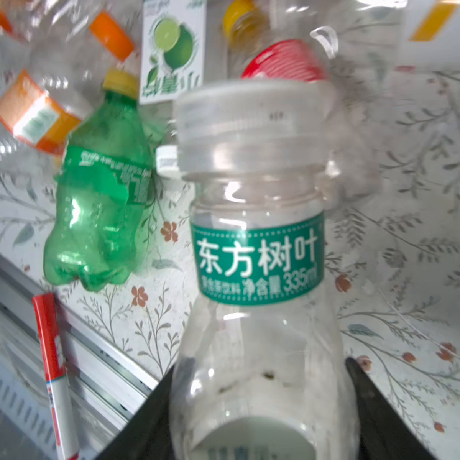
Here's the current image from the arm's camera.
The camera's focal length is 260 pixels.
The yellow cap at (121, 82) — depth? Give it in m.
Estimated at 0.198 metres.

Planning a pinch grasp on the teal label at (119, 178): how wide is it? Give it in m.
Approximately 0.026 metres.

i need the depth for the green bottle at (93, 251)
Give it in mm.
190 millimetres.

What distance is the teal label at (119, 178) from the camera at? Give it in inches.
Somewhere near 7.5 inches.

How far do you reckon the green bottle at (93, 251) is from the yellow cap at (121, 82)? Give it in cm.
Roughly 12.2 centimetres in a straight line.

